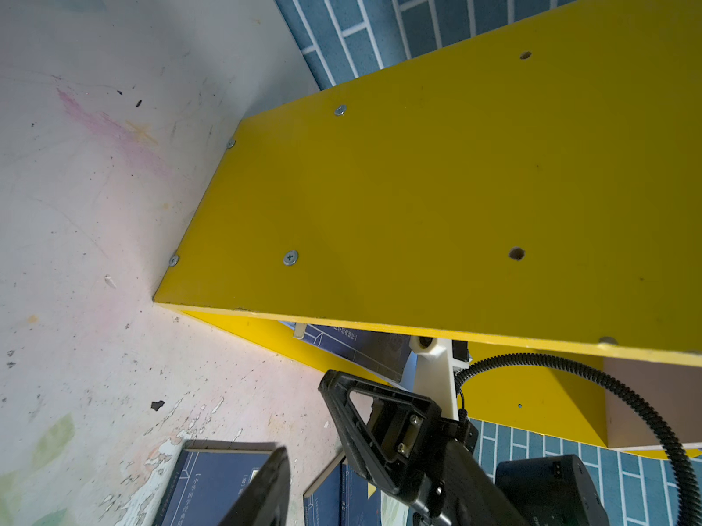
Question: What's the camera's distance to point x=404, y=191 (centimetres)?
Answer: 17.9 cm.

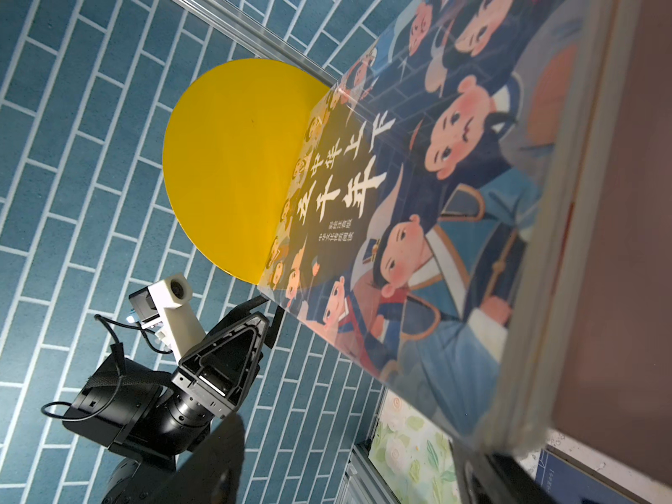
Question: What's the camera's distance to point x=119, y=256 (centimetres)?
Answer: 48.6 cm.

